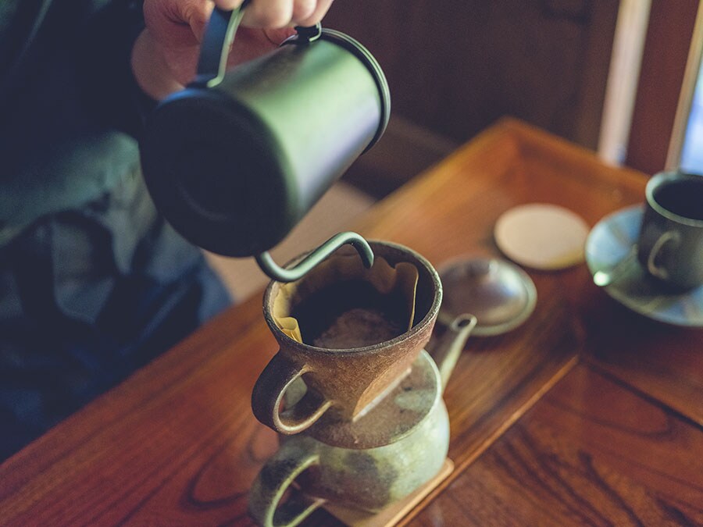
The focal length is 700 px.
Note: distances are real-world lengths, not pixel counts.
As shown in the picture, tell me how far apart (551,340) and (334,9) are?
139 centimetres

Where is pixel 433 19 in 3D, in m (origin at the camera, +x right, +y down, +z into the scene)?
(0.20, -0.58, 1.66)

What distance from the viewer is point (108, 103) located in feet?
2.91

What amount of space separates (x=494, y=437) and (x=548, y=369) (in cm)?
11

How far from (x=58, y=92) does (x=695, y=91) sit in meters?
1.11

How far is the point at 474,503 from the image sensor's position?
0.62 meters

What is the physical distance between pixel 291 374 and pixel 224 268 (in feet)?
4.45

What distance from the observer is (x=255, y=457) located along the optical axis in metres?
0.67

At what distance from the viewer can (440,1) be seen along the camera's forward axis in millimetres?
1622

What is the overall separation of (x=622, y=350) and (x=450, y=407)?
0.20 m

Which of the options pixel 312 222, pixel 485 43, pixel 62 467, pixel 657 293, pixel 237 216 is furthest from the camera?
pixel 312 222

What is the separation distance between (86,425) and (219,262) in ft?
3.74

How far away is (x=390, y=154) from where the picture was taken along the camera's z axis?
1990 millimetres

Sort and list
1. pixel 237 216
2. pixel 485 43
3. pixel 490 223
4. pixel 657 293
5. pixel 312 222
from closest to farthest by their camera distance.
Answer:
pixel 237 216
pixel 657 293
pixel 490 223
pixel 485 43
pixel 312 222

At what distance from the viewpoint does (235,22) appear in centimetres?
42

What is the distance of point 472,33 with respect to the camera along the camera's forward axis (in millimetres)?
1597

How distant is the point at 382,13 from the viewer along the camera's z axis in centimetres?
177

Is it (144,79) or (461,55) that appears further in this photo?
(461,55)

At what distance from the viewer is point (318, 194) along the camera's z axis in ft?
1.36

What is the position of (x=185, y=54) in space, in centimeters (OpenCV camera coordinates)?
(-18, -23, 75)

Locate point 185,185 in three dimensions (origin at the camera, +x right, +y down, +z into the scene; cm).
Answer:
(-10, -5, 41)

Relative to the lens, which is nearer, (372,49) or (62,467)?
(62,467)

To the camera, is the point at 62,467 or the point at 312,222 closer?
the point at 62,467
